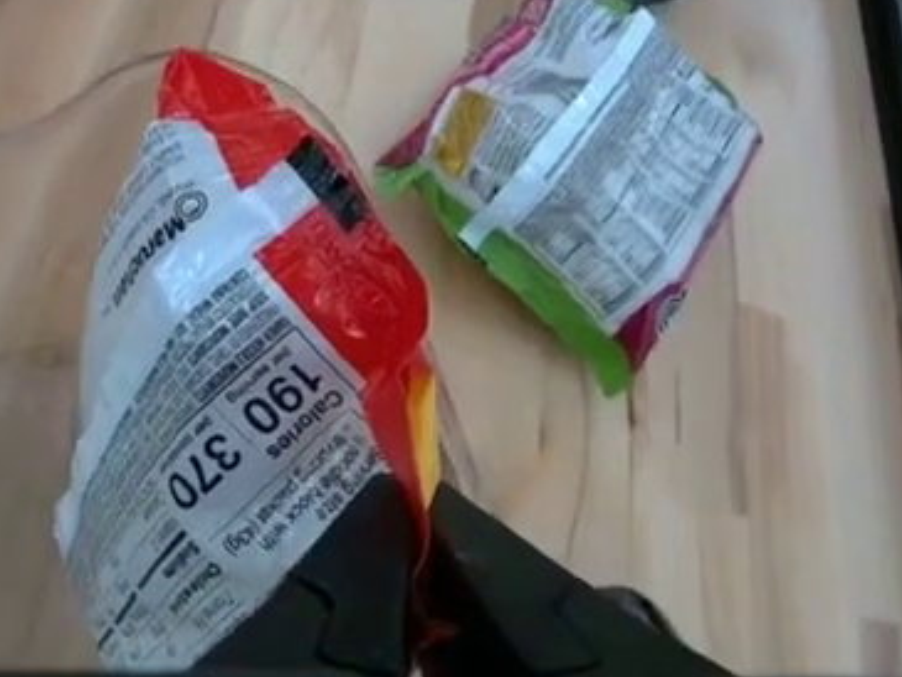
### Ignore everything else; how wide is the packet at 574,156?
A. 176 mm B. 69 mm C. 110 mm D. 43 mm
C

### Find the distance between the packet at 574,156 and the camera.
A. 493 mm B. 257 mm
B

